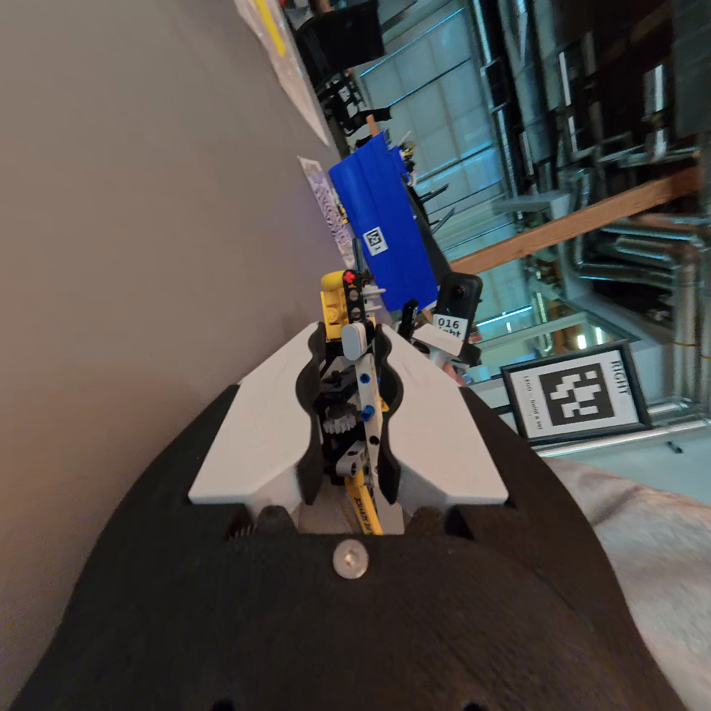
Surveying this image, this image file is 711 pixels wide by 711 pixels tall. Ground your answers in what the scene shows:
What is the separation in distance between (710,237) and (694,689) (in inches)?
110.07

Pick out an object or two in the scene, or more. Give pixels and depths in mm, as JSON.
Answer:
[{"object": "table", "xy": [115, 230], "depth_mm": 109}, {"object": "lego model", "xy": [363, 388], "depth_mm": 142}]

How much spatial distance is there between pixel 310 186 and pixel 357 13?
220.2 centimetres

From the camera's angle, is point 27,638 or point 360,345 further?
point 360,345

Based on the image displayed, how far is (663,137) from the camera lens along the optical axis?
2.17m

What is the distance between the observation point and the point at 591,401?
809 millimetres

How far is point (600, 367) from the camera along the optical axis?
2.612 ft

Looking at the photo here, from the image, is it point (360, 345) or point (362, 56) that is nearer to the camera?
point (360, 345)

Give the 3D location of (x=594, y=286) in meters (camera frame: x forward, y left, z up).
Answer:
(4.025, -3.221, 0.937)

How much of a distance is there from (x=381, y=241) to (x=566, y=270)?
461.0 cm

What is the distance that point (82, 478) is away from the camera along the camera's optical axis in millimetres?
78

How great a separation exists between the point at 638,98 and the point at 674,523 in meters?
4.41

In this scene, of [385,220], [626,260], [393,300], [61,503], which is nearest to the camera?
[61,503]

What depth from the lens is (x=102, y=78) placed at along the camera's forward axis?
0.409 feet

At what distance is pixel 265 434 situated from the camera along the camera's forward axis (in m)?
0.08

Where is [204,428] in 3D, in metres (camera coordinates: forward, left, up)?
(0.079, 0.040, -0.019)

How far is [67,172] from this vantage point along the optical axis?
0.10 m

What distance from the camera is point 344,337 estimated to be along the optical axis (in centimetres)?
13.0
